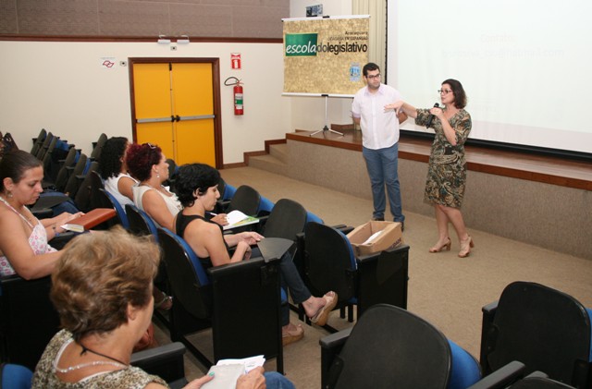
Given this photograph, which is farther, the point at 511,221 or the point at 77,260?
the point at 511,221

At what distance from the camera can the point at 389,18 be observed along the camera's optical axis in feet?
25.0

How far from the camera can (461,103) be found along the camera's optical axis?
15.4 feet

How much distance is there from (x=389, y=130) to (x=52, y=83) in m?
5.04

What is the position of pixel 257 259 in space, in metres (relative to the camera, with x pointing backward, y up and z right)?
(-2.87, -0.33, -0.20)

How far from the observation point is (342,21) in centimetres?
775

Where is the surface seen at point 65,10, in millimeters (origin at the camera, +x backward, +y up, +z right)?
(-7820, 2593, -3252)

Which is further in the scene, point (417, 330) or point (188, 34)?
point (188, 34)

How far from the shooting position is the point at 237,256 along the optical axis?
116 inches

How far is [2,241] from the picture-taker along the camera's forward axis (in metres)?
2.63

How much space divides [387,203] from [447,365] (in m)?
5.20

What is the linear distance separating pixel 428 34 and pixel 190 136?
4.20 metres

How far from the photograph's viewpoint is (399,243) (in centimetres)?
358

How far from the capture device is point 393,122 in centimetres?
559

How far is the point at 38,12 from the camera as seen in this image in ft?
25.1

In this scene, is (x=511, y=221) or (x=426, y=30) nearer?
(x=511, y=221)

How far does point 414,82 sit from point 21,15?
540 cm

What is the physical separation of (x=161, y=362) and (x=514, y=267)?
3.51 meters

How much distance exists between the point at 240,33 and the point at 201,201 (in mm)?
6906

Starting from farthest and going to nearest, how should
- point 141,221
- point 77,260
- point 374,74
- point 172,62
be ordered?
point 172,62 > point 374,74 > point 141,221 > point 77,260

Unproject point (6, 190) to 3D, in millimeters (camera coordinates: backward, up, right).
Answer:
(-2834, 19, -1481)

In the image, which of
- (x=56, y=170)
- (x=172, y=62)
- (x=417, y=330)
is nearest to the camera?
(x=417, y=330)

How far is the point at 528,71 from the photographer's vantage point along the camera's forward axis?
5.85m
